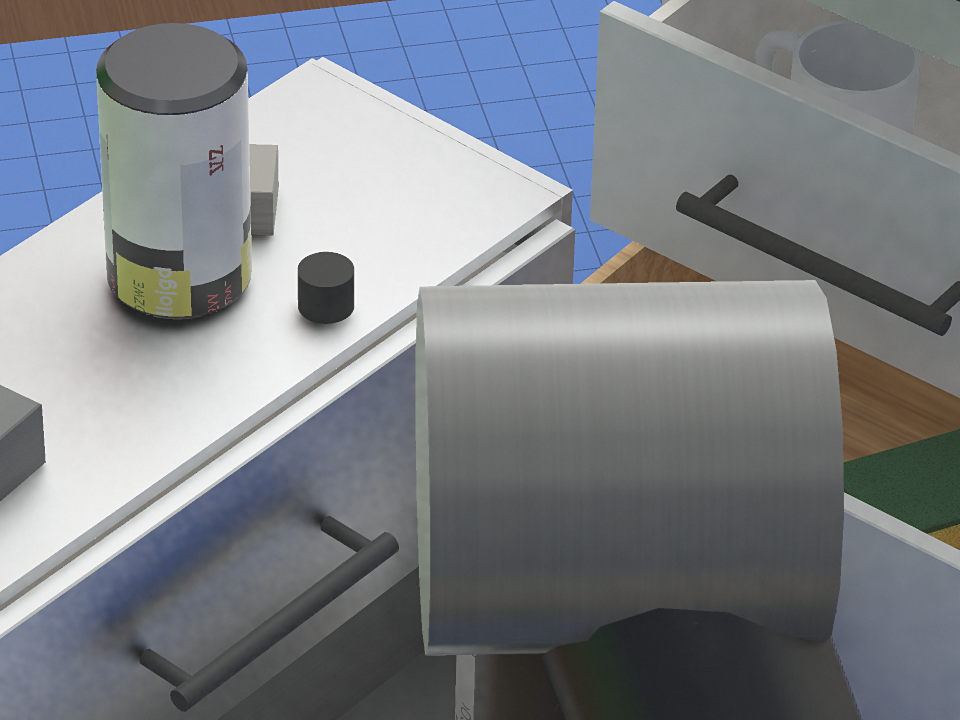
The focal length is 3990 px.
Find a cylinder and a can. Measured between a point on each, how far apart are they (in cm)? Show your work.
Cylinder: pixel (326, 287), depth ~ 178.4 cm
Can: pixel (175, 170), depth ~ 173.9 cm
Gap across the image ~ 8.1 cm
Depth gap = 178.4 - 173.9 = 4.5 cm
Distance = sqrt(gap across the image**2 + depth gap**2) = sqrt(8.1**2 + 4.5**2) = 9.3 cm
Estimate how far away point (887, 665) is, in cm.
200.0
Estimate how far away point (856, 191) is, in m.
1.983
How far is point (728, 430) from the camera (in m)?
1.134
